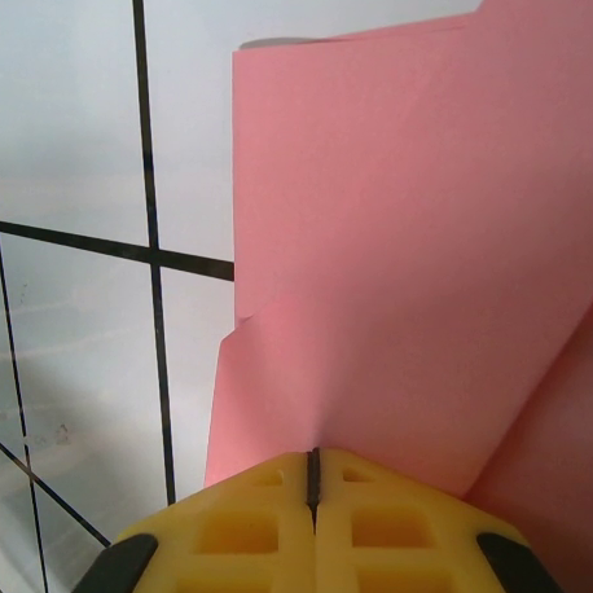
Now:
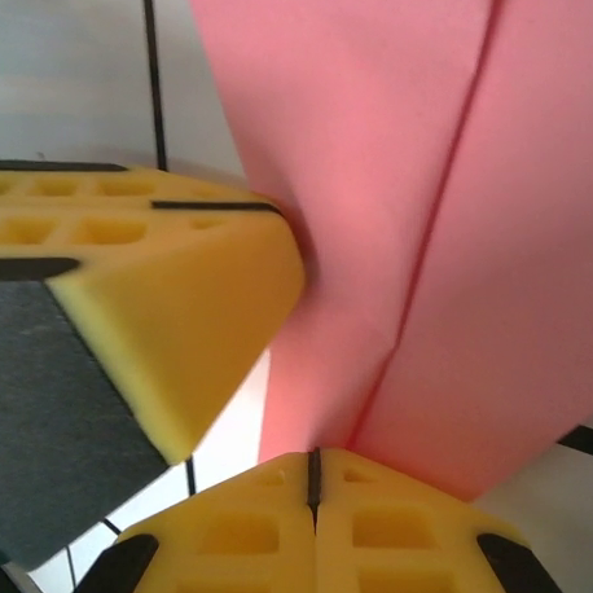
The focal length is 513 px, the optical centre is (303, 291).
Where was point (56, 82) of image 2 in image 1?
[80, 385]
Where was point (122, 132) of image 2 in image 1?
[137, 460]
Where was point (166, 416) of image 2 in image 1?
out of view
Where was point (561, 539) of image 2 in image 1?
out of view
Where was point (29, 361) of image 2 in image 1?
out of view
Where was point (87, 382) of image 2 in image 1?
out of view
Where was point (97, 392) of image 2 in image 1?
out of view
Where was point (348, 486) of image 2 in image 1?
on the gripper
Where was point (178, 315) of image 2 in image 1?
out of view
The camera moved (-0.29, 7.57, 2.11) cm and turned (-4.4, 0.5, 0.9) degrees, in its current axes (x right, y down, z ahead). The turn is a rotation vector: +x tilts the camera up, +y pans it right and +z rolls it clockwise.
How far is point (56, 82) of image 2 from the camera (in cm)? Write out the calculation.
In image 1: (80, 385)
Lens distortion: small
Corrected for the turn = (80, 385) rotated by (4.4, -0.5, -0.9) degrees = (78, 349)
Shift in y = 349 - 82 = 267 px
Pixels from centre = 349 - 291 = 58 px
Depth = (focal length * move down - pixels from centre * move ahead) / shift = (513 * 7.57 - 58 * 2.11) / 267 = (3883.41 - 122.38) / 267 = 3761.03 / 267 = 14.1 cm
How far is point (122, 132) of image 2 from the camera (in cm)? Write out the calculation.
In image 1: (137, 460)
Lens distortion: small
Corrected for the turn = (137, 460) rotated by (4.4, -0.5, -0.9) degrees = (138, 420)
Shift in y = 420 - 132 = 288 px
Pixels from centre = 420 - 291 = 129 px
Depth = (focal length * move down - pixels from centre * move ahead) / shift = (513 * 7.57 - 129 * 2.11) / 288 = (3883.41 - 272.19) / 288 = 3611.22 / 288 = 12.5 cm
